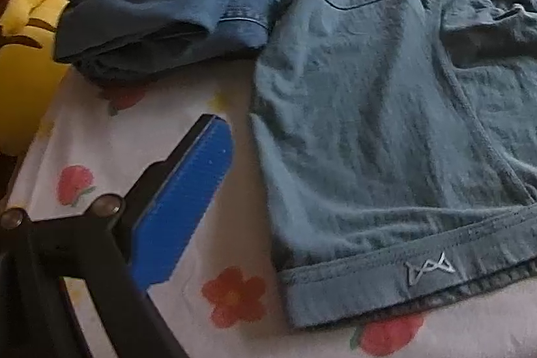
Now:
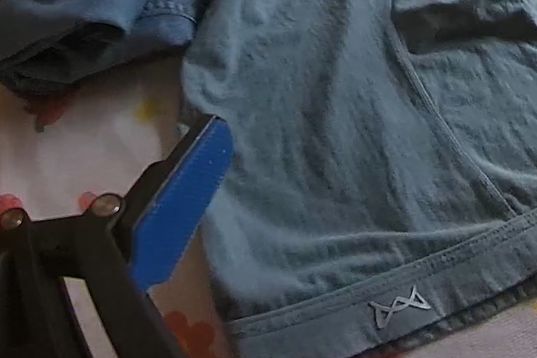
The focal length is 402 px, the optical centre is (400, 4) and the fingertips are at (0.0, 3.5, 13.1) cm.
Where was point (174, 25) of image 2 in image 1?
[251, 30]
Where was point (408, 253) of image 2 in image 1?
[441, 224]
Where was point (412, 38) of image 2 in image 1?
[456, 54]
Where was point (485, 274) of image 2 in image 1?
[503, 247]
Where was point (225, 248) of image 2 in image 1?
[287, 212]
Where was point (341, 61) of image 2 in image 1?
[394, 70]
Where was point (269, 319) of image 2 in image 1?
[318, 270]
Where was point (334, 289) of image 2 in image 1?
[376, 249]
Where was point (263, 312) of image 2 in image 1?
[314, 263]
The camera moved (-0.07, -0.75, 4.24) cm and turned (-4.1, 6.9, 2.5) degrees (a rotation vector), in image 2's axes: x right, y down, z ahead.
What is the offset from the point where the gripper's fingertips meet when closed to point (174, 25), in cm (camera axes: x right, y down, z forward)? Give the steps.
In image 1: (251, 30)
Lens distortion: too large to triangulate
Estimated depth ≈ 21.8 cm
Right of the camera ≈ -13.8 cm
Down from the camera ≈ 1.2 cm
Offset = (right, down, depth) − fingertips = (-13.8, 1.2, 21.8) − (0.0, 3.5, 13.1) = (-13.8, -2.3, 8.7) cm
Would the fingertips close on that exact spot? no
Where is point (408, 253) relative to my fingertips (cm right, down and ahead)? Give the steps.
In image 1: (441, 224)
Lens distortion: too large to triangulate
Estimated depth ≈ 14.6 cm
Right of the camera ≈ 0.3 cm
Down from the camera ≈ 10.5 cm
Offset = (right, down, depth) − fingertips = (0.3, 10.5, 14.6) − (0.0, 3.5, 13.1) = (0.3, 7.0, 1.5) cm
Would the fingertips close on that exact spot? no
